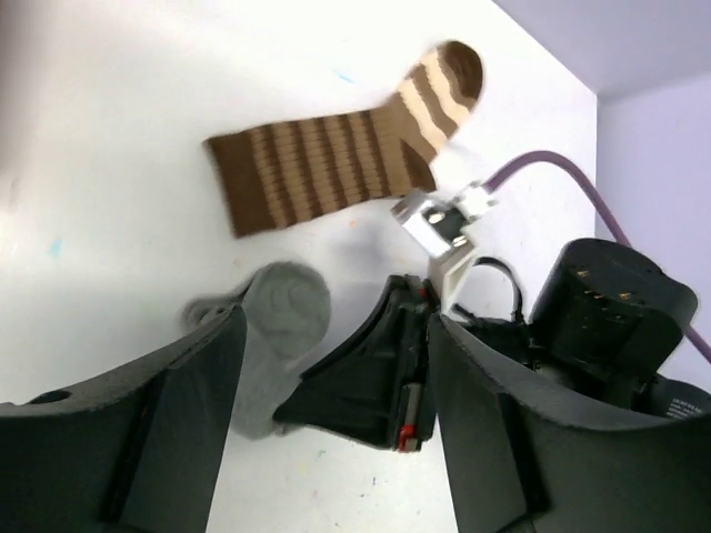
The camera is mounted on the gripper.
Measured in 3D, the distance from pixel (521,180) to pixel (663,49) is 27.6 cm.
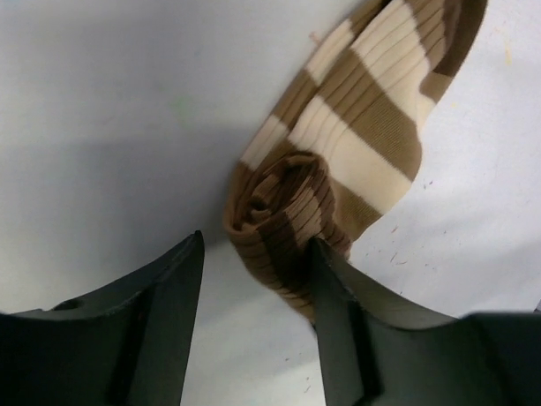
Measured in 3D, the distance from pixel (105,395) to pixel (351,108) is 13.9 cm.
